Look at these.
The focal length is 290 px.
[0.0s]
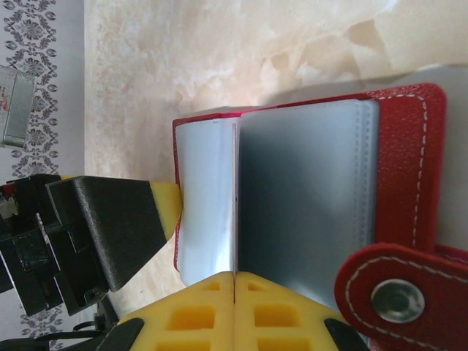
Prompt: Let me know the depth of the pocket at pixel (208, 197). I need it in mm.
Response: approximately 142 millimetres

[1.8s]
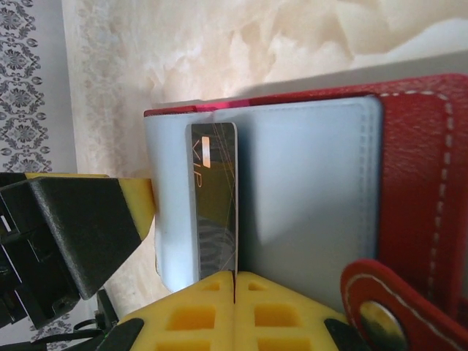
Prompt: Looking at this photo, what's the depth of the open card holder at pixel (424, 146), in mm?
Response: approximately 55 millimetres

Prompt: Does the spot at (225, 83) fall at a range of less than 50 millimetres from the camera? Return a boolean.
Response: false

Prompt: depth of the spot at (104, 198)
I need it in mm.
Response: approximately 140 millimetres

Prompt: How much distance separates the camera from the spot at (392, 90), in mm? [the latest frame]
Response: approximately 59 millimetres

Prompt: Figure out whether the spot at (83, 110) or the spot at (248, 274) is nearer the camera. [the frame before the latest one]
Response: the spot at (248, 274)

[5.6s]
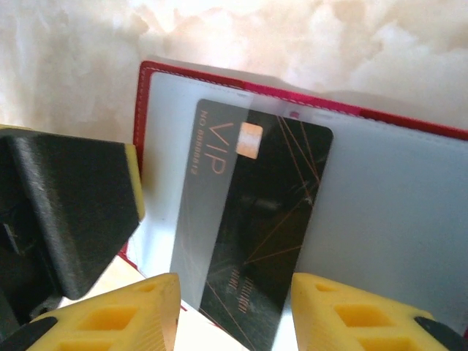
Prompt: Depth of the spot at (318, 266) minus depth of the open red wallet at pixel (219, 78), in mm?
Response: approximately -21 millimetres

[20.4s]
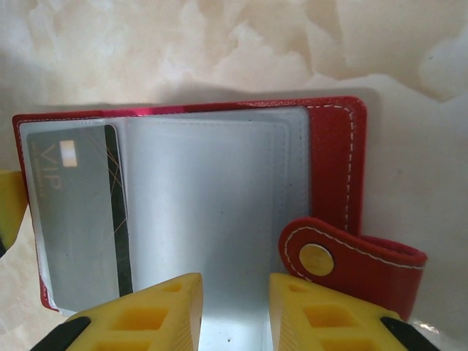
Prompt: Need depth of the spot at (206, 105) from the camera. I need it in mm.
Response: approximately 100 millimetres

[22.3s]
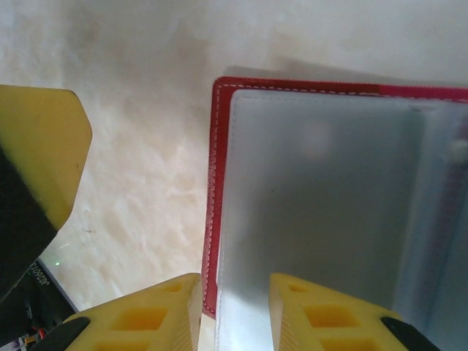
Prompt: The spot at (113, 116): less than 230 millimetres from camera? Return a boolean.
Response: true

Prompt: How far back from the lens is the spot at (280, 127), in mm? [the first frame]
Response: approximately 104 millimetres

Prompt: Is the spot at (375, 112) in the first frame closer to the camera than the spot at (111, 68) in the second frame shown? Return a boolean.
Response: true

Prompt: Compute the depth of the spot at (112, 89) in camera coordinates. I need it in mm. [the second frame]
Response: approximately 246 millimetres

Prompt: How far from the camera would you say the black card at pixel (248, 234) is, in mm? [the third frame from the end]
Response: approximately 106 millimetres

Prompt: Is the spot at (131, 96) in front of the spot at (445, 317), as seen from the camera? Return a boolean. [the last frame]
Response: false

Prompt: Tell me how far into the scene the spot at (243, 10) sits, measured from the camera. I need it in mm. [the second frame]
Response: approximately 97 millimetres

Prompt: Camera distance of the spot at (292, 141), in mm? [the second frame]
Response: approximately 81 millimetres

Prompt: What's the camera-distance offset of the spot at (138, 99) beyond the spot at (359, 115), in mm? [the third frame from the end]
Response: approximately 48 millimetres

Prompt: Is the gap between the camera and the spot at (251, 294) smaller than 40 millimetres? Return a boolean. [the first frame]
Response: false

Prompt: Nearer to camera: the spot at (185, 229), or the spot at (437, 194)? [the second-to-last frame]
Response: the spot at (437, 194)

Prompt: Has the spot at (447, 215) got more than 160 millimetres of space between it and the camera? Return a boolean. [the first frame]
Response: false

